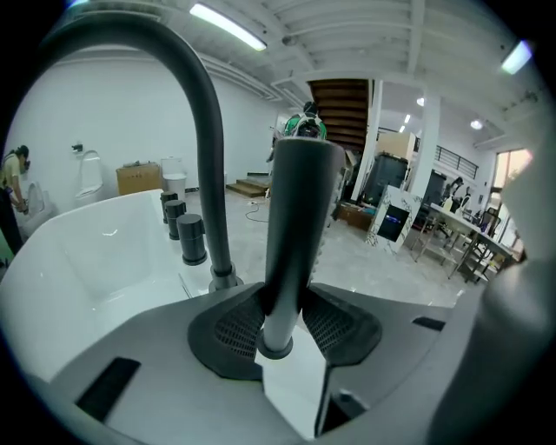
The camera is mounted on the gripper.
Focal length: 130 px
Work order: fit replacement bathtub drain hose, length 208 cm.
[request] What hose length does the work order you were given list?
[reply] The work order lists a hose length of 208 cm.
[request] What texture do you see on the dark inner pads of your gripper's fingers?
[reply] Ridged, grid-like texture
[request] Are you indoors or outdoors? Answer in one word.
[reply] Indoors
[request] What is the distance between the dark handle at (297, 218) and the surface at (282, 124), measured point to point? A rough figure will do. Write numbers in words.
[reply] four hundred eighty-seven centimetres
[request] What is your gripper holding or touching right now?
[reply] My gripper is holding a dark cylindrical object between its two fingers.
